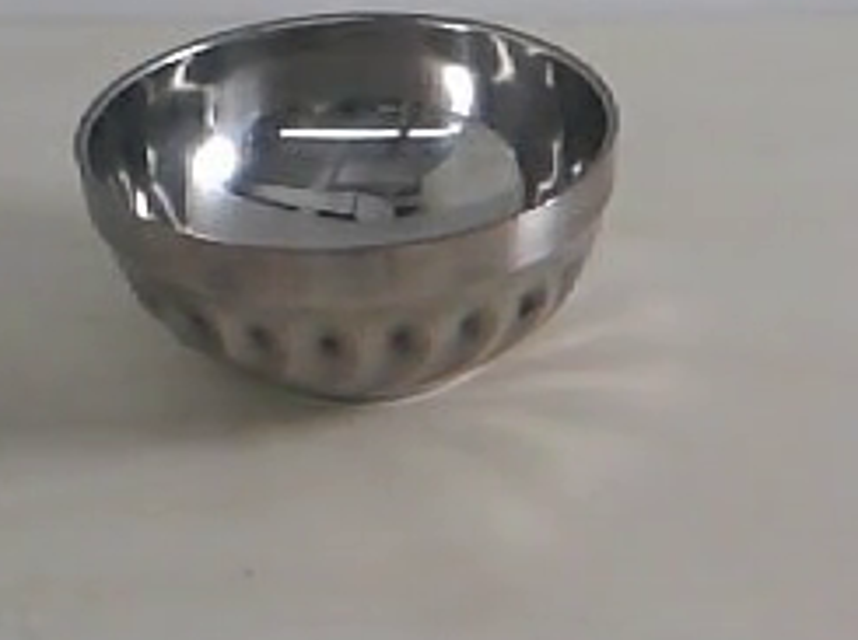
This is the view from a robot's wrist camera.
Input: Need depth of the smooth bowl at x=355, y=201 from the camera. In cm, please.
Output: It's roughly 46.4 cm from the lens.
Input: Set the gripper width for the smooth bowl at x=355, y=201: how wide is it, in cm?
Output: My estimate is 12.4 cm.
